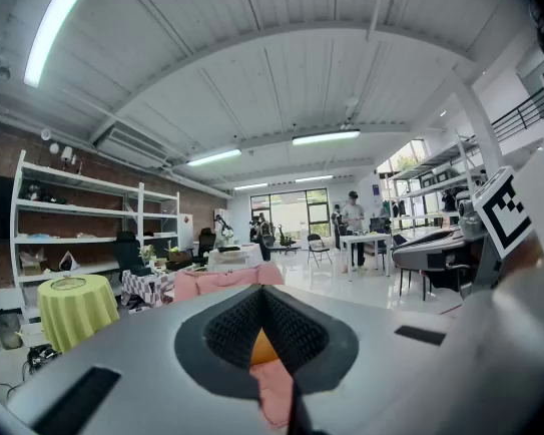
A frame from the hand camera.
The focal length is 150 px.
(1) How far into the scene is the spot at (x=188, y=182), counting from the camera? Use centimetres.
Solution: 382.1
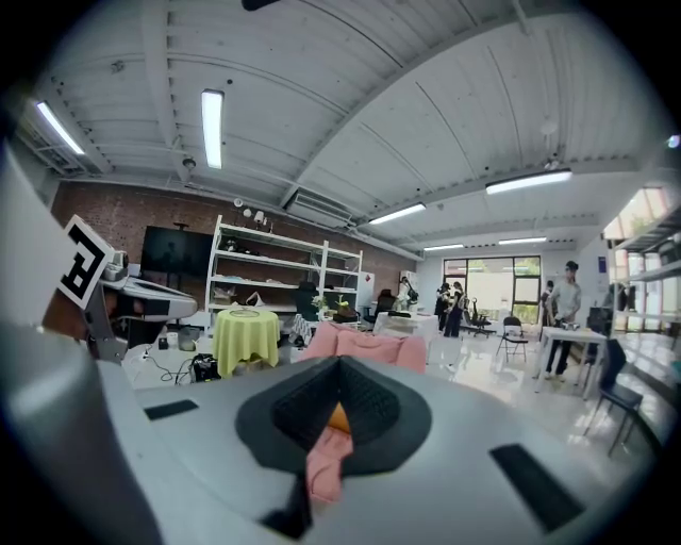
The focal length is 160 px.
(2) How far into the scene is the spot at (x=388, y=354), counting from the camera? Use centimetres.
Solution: 80.7
